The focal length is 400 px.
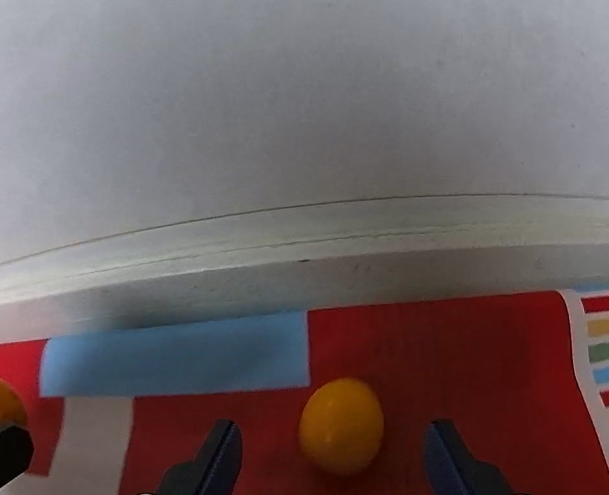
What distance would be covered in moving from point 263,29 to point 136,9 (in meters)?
0.05

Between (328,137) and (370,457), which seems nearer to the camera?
(370,457)

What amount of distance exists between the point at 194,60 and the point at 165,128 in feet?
0.11

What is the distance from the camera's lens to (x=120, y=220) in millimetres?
186

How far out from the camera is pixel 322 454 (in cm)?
12.5

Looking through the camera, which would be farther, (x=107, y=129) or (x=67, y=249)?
(x=67, y=249)

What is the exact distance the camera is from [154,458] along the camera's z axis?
5.80 inches

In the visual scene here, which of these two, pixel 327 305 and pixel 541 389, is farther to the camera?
pixel 327 305

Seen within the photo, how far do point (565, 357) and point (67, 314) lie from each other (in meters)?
0.26

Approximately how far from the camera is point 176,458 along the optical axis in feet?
0.48

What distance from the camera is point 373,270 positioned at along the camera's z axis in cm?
18.2

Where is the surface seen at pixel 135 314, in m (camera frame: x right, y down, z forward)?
(-0.090, 0.032, 0.196)

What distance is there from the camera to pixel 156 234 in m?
0.19

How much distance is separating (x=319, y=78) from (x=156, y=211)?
9.7 centimetres

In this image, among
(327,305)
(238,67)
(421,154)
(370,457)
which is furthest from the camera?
(327,305)

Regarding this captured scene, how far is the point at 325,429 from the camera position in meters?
0.13

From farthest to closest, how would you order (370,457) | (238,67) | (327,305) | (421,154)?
(327,305)
(421,154)
(238,67)
(370,457)

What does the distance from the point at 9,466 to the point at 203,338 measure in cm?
11.2

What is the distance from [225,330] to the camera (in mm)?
186

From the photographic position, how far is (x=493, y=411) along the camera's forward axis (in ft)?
0.46

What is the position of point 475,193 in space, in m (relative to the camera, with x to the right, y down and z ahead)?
(0.081, -0.028, 0.178)

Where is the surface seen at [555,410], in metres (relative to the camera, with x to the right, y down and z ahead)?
(0.109, 0.066, 0.136)

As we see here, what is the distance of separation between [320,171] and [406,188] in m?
0.04
